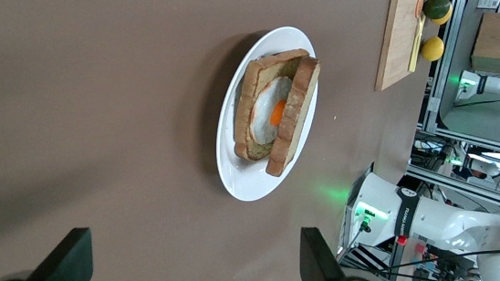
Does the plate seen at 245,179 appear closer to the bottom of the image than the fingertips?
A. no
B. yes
A. no
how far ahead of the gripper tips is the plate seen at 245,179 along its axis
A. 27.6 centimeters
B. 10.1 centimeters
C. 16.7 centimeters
A. 27.6 centimeters
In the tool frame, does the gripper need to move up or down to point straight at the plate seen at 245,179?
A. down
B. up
A. down
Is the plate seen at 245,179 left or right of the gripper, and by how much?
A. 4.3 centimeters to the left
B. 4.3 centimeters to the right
B. 4.3 centimeters to the right
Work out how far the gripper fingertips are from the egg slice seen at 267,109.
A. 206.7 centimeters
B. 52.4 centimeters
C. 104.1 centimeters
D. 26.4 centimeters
D. 26.4 centimeters
